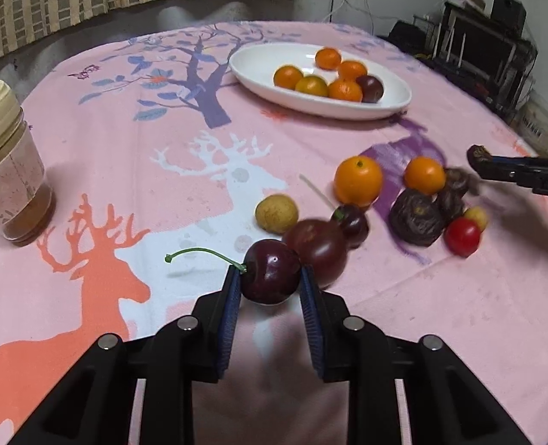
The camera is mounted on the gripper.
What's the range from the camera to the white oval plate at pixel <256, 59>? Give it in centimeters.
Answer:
That's 34.6 cm.
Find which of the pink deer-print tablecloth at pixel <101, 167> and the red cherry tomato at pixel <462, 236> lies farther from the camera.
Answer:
The pink deer-print tablecloth is further.
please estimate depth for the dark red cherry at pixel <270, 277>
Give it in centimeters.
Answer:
Depth: 11.6 cm.
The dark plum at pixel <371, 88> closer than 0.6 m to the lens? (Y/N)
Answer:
Y.
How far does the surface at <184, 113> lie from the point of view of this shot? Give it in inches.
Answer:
I'd say 10.4 in.
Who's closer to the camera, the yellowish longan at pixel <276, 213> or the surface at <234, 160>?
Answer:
That would be the yellowish longan at pixel <276, 213>.
